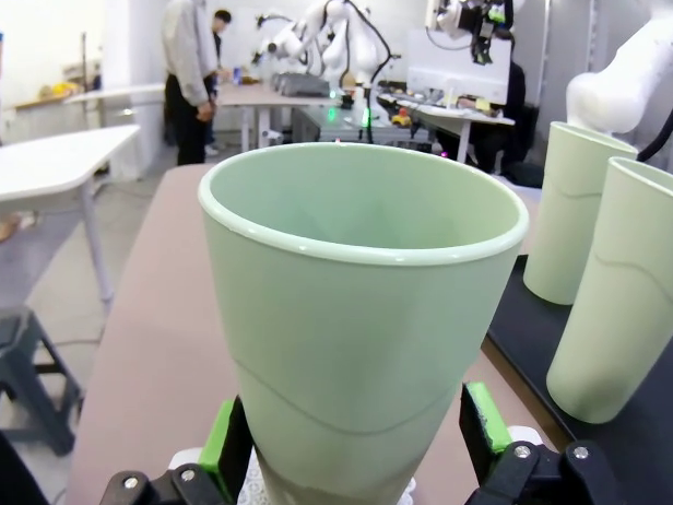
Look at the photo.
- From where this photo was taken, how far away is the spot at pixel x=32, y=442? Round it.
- 0.9 meters.
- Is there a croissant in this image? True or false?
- False.
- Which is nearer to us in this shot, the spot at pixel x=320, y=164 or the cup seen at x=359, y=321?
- The cup seen at x=359, y=321.
